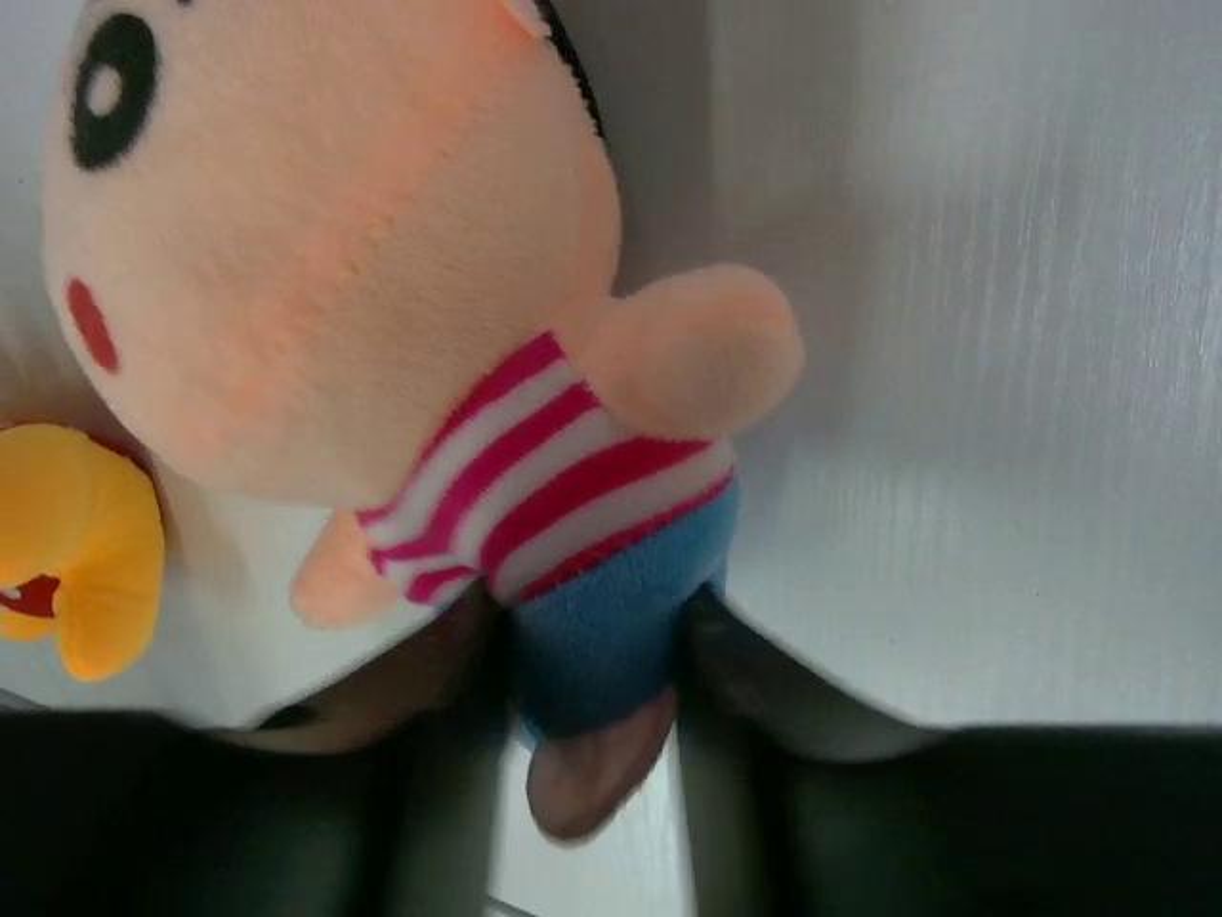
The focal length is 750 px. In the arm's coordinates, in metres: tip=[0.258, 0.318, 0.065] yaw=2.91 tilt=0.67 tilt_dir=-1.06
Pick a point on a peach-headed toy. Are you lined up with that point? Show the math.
Peach-headed toy: pixel (333, 218)
Where the gripper would land if lowered straight down: (685, 481)
Error right in the image ≈ -0.021 m
Error up in the image ≈ 0.067 m
Image right, in the arm's axes = (cos(yaw), sin(yaw)) = (cos(2.91), sin(2.91)) = (-0.973, 0.230)
Image up, in the arm's axes = (-sin(yaw), cos(yaw)) = (-0.230, -0.973)
Move = error right × image right + error up × image up = -0.021 × (-0.973, 0.230) + 0.067 × (-0.230, -0.973) = (0.005, -0.070) m
Target = tip + move = (0.258, 0.318) + (0.005, -0.070) = (0.263, 0.248) m
Length of the move = √(0.005² + (-0.070)²) = 0.070 m
Lined up (within 0.02 m)? 0.070 ≥ 0.02, so no
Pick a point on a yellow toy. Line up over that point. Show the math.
Yellow toy: pixel (83, 535)
Where the gripper would land if lowered straight down: (685, 481)
Error right in the image ≈ -0.221 m
Error up in the image ≈ -0.056 m
Image right, in the arm's axes = (cos(yaw), sin(yaw)) = (cos(2.91), sin(2.91)) = (-0.973, 0.230)
Image up, in the arm's axes = (-sin(yaw), cos(yaw)) = (-0.230, -0.973)
Move = error right × image right + error up × image up = -0.221 × (-0.973, 0.230) + (-0.056) × (-0.230, -0.973) = (0.228, 0.004) m
Target = tip + move = (0.258, 0.318) + (0.228, 0.004) = (0.486, 0.322) m
Length of the move = √(0.228² + 0.004²) = 0.228 m
Already lined up (within 0.02 m)? 0.228 ≥ 0.02, so no
